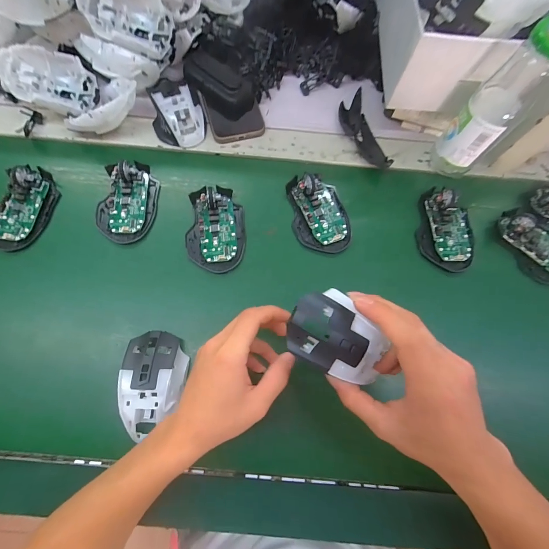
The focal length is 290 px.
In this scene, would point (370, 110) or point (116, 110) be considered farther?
point (370, 110)

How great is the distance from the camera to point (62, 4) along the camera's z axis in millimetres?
364

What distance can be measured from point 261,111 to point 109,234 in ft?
0.94

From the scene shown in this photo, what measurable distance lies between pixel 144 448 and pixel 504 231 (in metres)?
0.50

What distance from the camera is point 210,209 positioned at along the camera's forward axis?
37.6 cm

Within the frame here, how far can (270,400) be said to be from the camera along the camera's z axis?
0.790 feet

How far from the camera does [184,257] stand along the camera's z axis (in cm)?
36.3

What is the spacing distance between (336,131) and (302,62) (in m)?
0.13

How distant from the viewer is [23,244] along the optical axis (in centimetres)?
35.0

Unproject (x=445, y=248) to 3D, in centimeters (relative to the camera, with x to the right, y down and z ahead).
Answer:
(21.9, -3.2, 39.9)

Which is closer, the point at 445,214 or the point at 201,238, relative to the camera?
the point at 201,238

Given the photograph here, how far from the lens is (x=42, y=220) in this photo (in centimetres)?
36.2

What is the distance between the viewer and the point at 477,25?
1.089 ft

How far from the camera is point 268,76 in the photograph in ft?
1.54

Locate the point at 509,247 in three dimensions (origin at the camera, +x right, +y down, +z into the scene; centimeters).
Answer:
(30.9, -3.3, 41.4)

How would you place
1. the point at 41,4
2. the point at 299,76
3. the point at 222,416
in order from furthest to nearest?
the point at 299,76 → the point at 41,4 → the point at 222,416

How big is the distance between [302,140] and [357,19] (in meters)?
0.20

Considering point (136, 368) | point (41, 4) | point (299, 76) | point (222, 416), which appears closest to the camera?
point (222, 416)

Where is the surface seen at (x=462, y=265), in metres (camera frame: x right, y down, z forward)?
(0.242, -0.008, 0.399)

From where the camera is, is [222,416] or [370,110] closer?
[222,416]

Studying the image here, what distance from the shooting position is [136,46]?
0.41 meters

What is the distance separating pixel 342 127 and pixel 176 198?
0.27 metres

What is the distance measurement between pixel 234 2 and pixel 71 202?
0.37m
